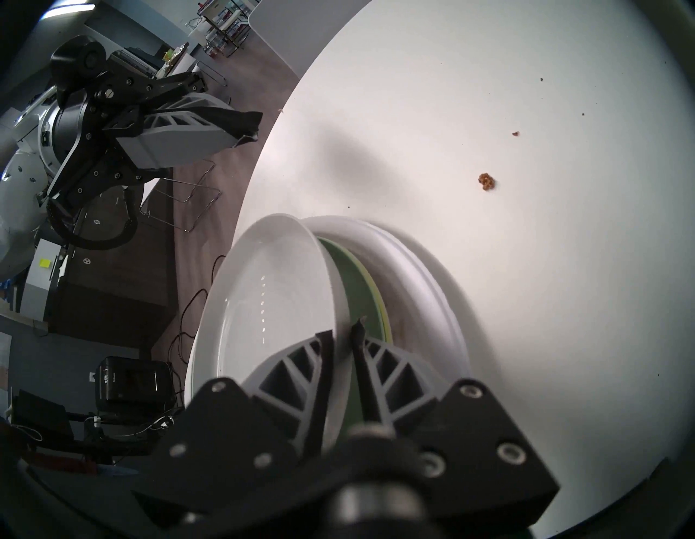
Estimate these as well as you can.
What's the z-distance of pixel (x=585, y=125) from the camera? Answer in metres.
0.133 m

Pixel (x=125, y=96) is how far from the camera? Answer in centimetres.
13.6 cm

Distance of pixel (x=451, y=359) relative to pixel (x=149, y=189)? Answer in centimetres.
264.7 cm

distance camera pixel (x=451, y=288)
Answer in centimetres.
15.7 cm

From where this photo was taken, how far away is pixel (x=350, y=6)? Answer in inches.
25.2 in

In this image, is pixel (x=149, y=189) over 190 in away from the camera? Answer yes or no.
no

